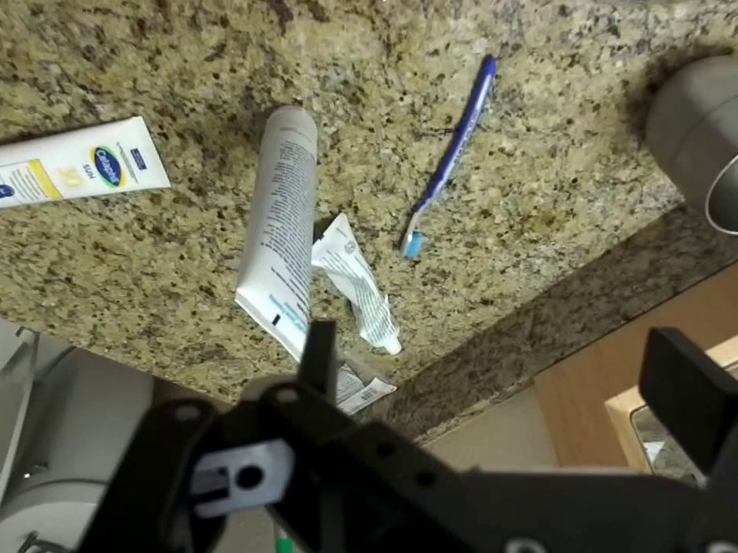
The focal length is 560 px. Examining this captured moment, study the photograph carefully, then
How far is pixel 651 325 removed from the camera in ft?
1.537

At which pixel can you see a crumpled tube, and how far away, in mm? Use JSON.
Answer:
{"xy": [357, 285], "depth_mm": 500}

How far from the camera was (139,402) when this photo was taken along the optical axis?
1.162 m

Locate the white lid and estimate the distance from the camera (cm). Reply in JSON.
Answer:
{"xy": [292, 121], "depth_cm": 38.4}

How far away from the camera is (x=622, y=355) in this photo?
47.9cm

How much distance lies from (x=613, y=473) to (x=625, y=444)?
415mm

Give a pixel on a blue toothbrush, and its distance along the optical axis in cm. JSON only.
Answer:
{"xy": [452, 154], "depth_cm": 42.8}

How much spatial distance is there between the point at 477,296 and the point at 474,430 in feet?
0.461

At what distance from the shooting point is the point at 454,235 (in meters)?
0.500

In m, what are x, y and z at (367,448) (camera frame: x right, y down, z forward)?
(0.000, 0.028, 0.091)

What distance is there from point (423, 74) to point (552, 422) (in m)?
0.323

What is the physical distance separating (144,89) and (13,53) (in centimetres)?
7.9

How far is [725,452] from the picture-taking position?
3.54 inches

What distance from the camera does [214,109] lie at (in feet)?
1.324

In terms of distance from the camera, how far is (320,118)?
0.412 meters

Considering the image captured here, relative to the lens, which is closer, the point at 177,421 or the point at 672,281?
the point at 177,421

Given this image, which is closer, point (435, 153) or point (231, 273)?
point (435, 153)

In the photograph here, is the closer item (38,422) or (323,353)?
(323,353)

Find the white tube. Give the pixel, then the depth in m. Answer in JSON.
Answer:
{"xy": [280, 223], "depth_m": 0.313}

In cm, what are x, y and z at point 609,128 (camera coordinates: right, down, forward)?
(18.6, -11.5, 43.1)

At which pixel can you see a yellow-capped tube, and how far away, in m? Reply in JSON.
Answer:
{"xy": [41, 168], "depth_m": 0.408}

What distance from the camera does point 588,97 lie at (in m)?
0.411
